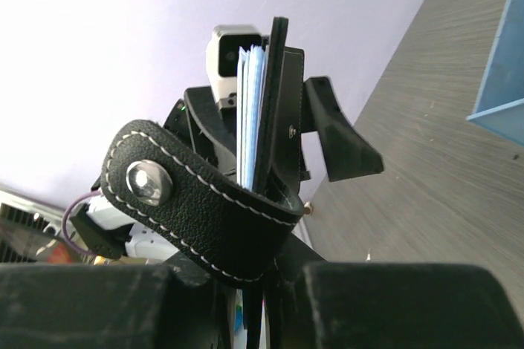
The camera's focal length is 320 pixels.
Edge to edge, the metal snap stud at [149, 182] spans 1.1 cm.
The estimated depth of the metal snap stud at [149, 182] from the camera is 6.8 cm.
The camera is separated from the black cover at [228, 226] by 6.7 cm.
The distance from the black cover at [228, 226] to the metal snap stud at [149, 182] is 1.9 cm.
